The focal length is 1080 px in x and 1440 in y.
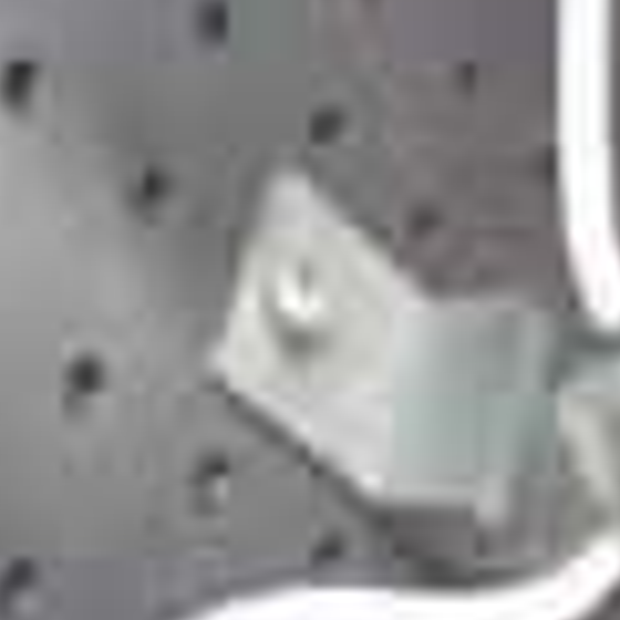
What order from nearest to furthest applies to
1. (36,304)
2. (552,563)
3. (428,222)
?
1. (36,304)
2. (552,563)
3. (428,222)

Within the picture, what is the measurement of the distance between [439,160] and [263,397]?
51 mm

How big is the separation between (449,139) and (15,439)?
0.302ft

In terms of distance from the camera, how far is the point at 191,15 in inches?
6.71

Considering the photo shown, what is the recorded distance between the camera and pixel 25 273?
154 millimetres

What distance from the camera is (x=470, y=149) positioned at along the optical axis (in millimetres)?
204

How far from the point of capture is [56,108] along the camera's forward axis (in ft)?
0.515

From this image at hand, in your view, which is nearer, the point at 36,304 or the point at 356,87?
the point at 36,304

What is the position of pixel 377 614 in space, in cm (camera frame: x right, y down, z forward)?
(1.0, 3.3, 15.6)

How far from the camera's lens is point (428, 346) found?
18.9cm

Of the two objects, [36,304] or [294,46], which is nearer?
[36,304]

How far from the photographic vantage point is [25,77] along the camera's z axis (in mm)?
165

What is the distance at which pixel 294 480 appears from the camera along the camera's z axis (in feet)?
0.587

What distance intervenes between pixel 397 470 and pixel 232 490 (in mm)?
29

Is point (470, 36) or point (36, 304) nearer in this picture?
point (36, 304)

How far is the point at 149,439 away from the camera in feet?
0.539

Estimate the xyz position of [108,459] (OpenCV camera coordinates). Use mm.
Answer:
(-30, 17, 160)

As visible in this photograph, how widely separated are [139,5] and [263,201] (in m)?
0.032

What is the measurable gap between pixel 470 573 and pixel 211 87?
0.263ft

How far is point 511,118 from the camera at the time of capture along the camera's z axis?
210mm

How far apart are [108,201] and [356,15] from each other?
0.054 meters

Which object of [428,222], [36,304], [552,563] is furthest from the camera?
[428,222]

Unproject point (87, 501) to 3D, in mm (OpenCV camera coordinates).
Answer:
(-33, 21, 158)
